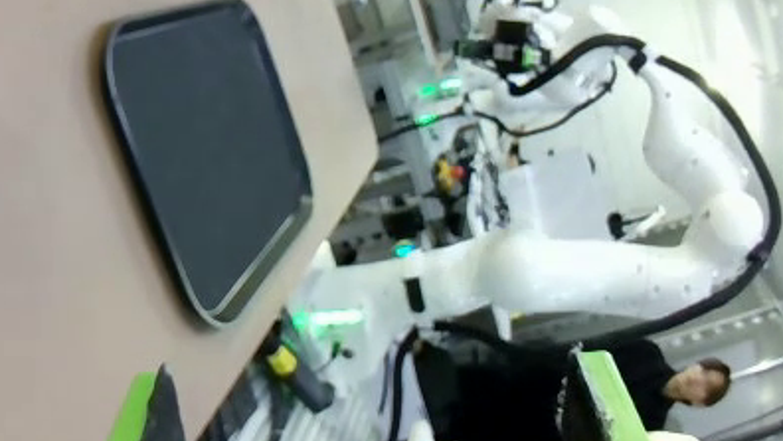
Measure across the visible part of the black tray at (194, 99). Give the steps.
Real size ~ 26.1 cm
Edge pixels: (164, 13), (260, 283)
Size in the image = sqrt((260 - 164)**2 + (283 - 13)**2) = 287 px
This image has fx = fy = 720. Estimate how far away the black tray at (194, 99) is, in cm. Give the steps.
Depth = focal length * real size / size in the image = 720 * 26.1 / 287 = 65.5 cm
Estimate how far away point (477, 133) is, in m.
2.738
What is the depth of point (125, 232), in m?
0.495
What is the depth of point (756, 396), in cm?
399.1
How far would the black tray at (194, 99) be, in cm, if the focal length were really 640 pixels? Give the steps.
Depth = focal length * real size / size in the image = 640 * 26.1 / 287 = 58.2 cm
